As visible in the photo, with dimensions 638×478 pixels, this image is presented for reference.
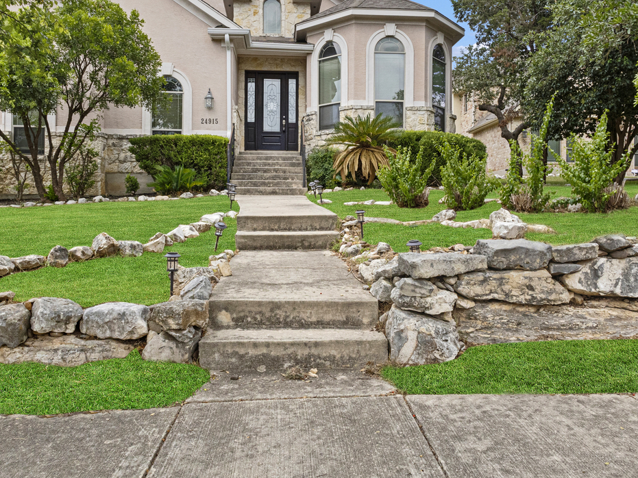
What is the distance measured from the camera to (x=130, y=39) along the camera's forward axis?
35.6ft

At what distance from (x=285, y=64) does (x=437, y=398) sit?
14.7 meters

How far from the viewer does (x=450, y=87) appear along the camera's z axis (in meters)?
15.3

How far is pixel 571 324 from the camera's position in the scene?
3564 mm

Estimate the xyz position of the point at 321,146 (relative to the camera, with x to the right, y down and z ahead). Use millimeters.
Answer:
(68, -2551, 13458)

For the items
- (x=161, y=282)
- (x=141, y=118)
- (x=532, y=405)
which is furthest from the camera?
(x=141, y=118)

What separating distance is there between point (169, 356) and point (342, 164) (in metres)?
9.15

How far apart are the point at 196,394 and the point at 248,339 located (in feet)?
1.61

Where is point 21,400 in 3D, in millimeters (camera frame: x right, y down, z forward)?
(-1556, 838, 2661)

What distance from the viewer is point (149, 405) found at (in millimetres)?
2662

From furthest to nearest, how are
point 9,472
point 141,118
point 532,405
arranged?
1. point 141,118
2. point 532,405
3. point 9,472

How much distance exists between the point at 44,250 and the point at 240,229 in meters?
2.10

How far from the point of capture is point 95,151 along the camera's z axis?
12.7 m

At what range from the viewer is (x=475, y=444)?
2.29m

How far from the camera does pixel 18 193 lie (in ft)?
41.5

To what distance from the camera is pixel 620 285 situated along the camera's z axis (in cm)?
361

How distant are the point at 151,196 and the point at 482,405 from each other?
1139 centimetres

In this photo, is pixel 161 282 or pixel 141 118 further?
pixel 141 118

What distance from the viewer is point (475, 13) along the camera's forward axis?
2029cm

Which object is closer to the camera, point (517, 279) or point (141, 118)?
point (517, 279)

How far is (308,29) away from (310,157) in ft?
15.1

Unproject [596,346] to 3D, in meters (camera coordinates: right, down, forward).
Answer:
(1.83, 0.70, 3.36)

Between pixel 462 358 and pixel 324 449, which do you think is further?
pixel 462 358
